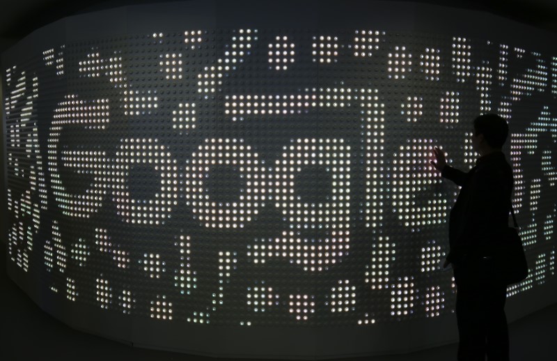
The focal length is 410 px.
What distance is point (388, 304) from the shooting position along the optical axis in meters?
3.53

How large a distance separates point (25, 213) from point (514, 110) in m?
5.51

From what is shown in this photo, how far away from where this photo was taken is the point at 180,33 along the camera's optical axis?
3400 millimetres

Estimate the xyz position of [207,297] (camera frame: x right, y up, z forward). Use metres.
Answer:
(-0.61, -1.00, 3.47)

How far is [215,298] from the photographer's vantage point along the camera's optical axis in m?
3.45

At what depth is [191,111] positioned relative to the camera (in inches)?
133

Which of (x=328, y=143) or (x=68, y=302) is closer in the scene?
(x=328, y=143)

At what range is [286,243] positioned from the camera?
3.37 m

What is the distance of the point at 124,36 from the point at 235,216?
1833 millimetres

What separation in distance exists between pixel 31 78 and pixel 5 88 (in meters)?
1.16

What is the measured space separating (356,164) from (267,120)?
32.5 inches

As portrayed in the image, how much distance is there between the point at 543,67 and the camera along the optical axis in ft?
14.2

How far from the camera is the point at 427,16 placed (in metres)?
3.46

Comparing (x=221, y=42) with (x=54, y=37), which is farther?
(x=54, y=37)

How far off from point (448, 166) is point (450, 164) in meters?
0.38

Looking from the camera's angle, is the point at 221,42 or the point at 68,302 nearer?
the point at 221,42

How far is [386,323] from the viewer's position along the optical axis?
3531mm

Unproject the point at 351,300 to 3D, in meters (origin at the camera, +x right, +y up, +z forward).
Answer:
(0.62, -1.01, 3.46)

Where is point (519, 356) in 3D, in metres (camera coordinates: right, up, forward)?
(2.07, -1.51, 3.52)

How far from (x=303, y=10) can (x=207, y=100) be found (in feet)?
3.48

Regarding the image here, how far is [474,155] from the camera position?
374cm
